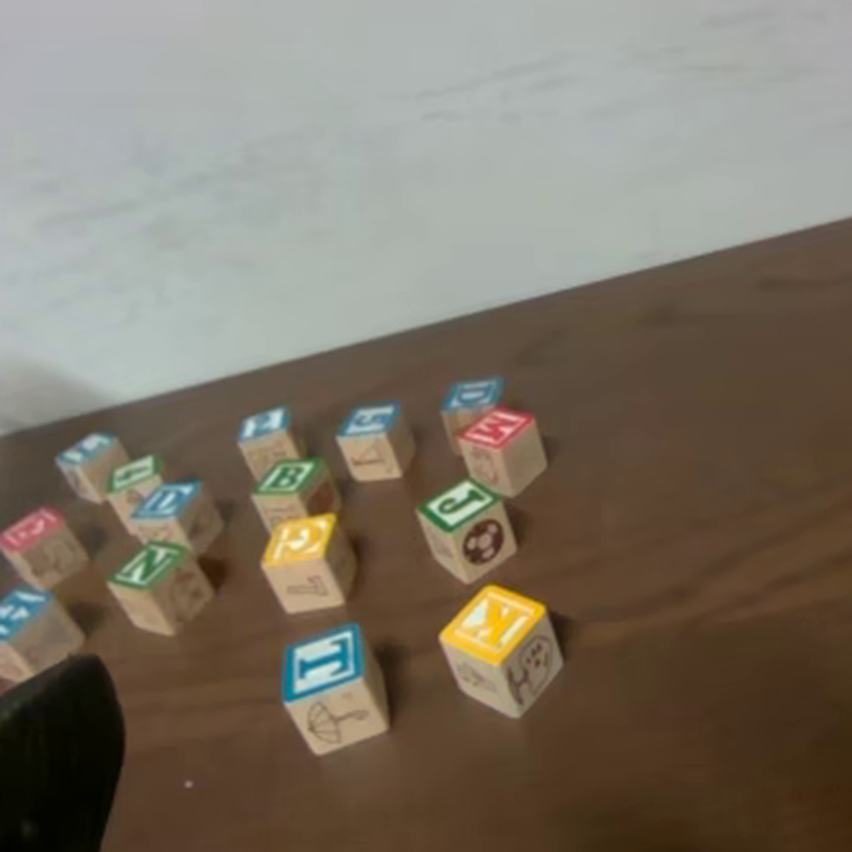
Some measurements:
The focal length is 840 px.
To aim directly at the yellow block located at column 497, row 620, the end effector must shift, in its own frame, down.
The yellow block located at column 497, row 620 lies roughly 8 in from the fingertips.
